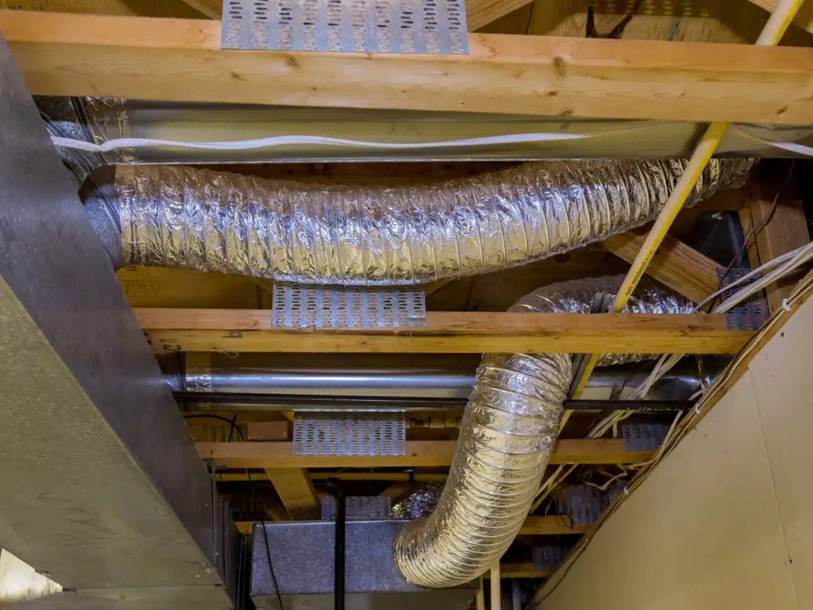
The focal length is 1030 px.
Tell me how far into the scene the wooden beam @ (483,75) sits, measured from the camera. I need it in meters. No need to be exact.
1.29
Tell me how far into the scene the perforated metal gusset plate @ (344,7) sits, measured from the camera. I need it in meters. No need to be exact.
1.28
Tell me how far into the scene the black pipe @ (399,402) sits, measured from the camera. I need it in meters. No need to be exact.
2.24
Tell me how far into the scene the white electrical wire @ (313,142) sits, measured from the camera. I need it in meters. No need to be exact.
1.47
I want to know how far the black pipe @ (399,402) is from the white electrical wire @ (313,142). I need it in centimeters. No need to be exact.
86
